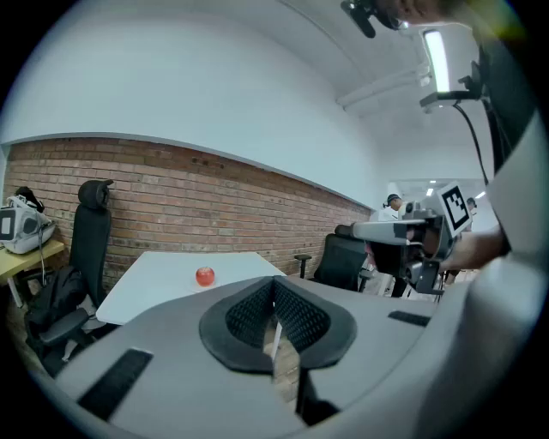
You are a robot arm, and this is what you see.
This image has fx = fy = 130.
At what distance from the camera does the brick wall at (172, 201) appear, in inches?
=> Somewhere near 28 in.
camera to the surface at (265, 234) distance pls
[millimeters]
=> 1102 mm, roughly.
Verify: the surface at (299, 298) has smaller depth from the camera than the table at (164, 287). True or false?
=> True
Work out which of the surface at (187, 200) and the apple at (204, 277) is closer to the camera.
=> The nearer one is the apple at (204, 277).
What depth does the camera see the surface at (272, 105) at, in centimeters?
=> Close to 86 cm.
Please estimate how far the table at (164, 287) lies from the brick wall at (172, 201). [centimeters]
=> Around 54 cm.
